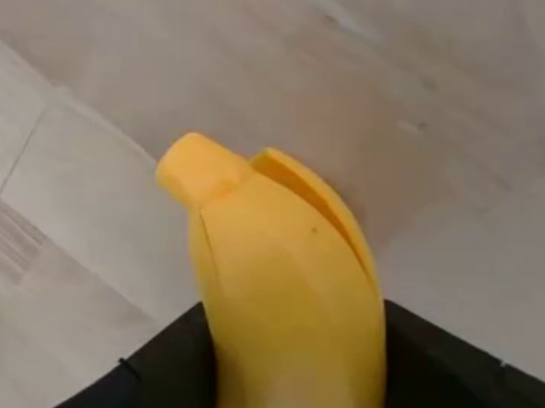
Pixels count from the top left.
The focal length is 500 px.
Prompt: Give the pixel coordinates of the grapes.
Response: I can't tell, because I don't see any grapes.

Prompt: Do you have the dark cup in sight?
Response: Nope.

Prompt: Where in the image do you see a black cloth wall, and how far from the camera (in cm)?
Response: No black cloth wall in view, so I can't say.

